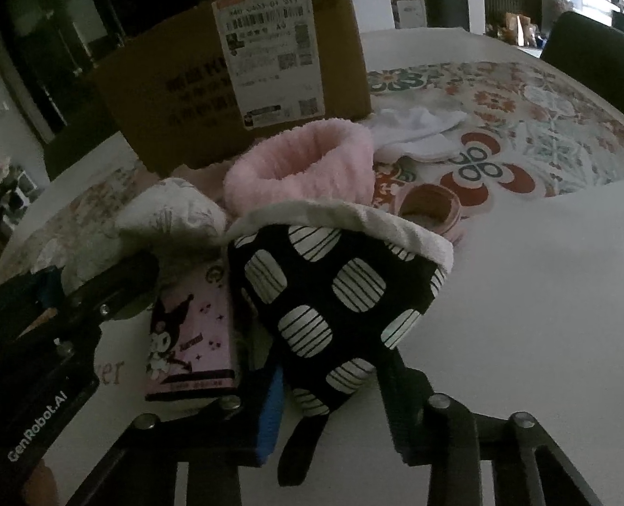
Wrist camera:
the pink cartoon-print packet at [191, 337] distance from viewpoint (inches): 5
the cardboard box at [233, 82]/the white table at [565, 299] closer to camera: white table
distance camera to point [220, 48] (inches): 7
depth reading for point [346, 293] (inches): 4
